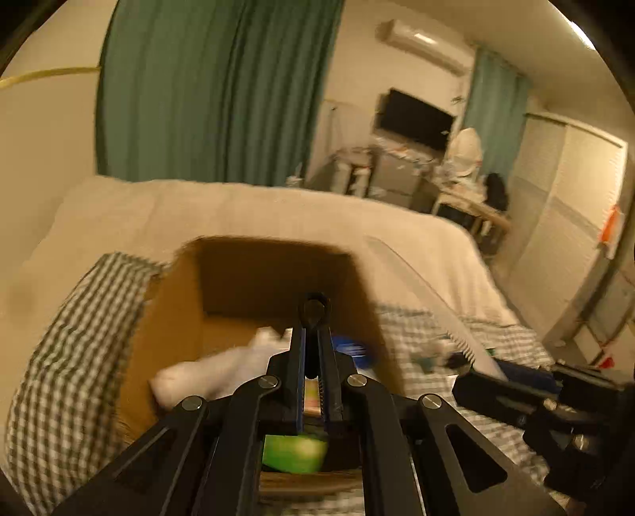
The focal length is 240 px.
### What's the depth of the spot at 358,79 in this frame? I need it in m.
1.740

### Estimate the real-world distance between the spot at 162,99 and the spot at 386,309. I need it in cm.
148.2

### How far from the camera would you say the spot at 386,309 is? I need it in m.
0.450

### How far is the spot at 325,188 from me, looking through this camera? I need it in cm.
216.0

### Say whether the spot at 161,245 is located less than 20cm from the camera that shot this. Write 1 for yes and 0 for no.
0

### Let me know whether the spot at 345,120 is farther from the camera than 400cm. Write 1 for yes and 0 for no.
0

